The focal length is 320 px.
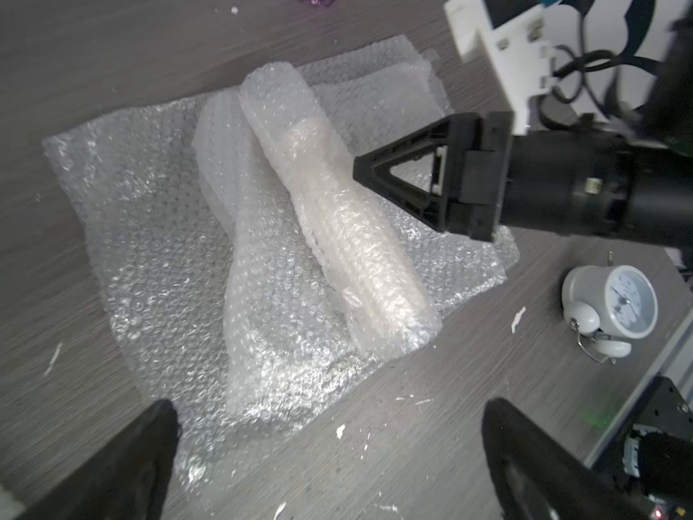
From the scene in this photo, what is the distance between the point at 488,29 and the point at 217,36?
0.902 feet

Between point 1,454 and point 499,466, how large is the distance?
320mm

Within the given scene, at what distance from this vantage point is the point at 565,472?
0.07 m

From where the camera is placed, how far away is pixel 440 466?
330 millimetres

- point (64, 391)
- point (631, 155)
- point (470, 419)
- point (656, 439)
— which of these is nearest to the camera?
point (631, 155)

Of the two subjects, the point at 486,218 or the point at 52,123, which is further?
the point at 52,123

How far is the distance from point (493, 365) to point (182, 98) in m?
0.42

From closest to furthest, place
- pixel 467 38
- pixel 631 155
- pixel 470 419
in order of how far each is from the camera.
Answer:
pixel 631 155 → pixel 467 38 → pixel 470 419

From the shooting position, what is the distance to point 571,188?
175 millimetres

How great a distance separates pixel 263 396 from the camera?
11.03 inches

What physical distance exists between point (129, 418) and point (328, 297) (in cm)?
18.5

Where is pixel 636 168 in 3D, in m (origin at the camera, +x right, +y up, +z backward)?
(0.142, 0.043, -0.165)

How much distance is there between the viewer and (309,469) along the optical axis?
11.36 inches

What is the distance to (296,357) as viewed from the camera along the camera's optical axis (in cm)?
28.9

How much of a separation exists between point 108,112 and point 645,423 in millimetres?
664

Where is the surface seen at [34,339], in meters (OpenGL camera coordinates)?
(-0.239, -0.057, -0.232)

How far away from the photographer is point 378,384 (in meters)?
0.32

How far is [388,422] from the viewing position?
320mm

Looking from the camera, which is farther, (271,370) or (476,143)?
(271,370)

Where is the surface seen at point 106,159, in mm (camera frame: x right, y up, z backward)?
(-210, 82, -261)

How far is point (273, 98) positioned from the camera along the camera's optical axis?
262 mm

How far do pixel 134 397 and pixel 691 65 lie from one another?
1.206 feet
